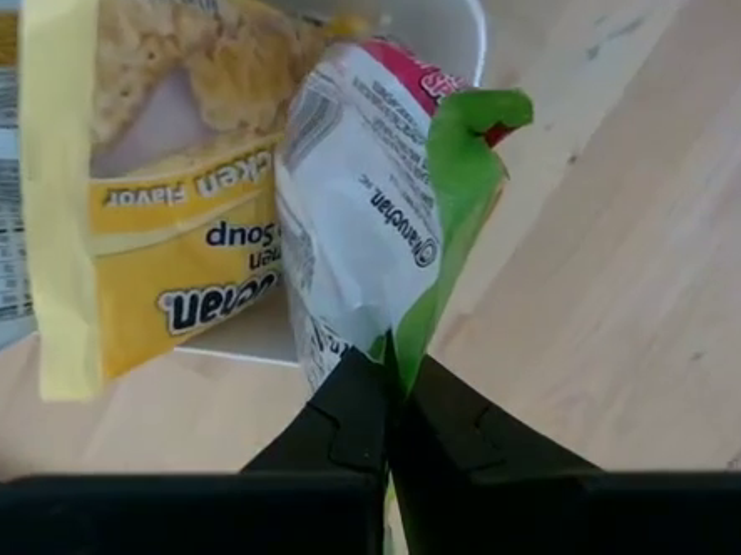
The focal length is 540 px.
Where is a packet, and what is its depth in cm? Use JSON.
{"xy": [390, 168], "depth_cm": 9.7}
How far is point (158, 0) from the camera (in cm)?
13.6
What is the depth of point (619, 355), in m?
0.296
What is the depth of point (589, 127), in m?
0.260
